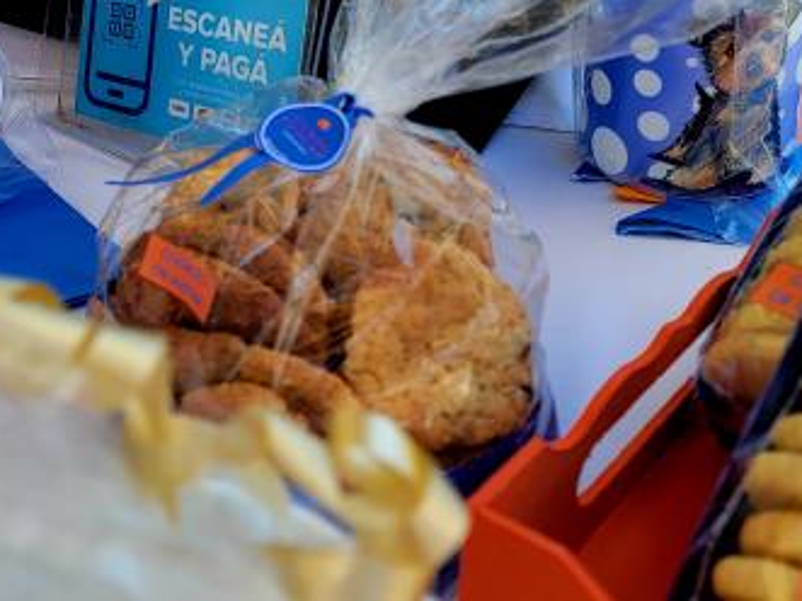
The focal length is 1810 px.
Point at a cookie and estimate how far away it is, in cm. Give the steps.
Pixel: (442, 350)
Endpoints: (391, 267), (497, 437)
Apparent size = sqrt((497 - 391)**2 + (437 - 267)**2) = 200 px
Actual size ~ 6.8 cm
Depth = focal length * actual size / apparent size = 1810 * 6.8 / 200 = 61.5 cm
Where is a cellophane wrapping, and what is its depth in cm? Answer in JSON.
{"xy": [401, 187], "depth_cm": 66.2}
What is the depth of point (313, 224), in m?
0.65
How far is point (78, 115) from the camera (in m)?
0.89
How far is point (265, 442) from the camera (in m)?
0.41
